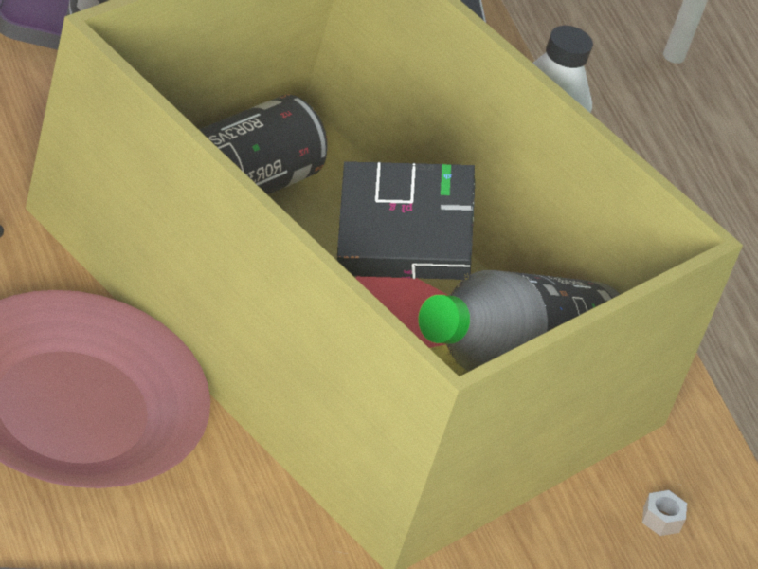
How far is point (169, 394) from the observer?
190.5 cm

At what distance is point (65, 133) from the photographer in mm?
1949

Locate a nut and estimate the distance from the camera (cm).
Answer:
(668, 506), 194.6 cm

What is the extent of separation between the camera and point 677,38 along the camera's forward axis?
145.81 inches

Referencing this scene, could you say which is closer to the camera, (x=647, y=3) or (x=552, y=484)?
(x=552, y=484)

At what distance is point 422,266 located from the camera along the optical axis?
6.089ft

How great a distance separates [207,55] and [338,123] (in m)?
0.148

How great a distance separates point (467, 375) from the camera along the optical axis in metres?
1.750

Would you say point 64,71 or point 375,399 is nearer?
point 375,399

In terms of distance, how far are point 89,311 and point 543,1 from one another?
1904mm

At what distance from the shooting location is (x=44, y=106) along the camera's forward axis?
2096mm

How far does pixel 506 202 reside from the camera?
2038mm

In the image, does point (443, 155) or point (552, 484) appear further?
point (443, 155)

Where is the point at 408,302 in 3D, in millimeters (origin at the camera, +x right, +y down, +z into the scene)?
(20, 12, 1991)

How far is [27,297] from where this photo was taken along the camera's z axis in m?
1.923

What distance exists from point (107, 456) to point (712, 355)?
5.191 feet

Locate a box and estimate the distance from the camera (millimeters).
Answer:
(406,220), 1862 millimeters

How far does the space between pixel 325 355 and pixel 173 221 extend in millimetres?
147

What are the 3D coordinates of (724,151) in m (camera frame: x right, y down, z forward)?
(0.424, -0.163, 3.622)
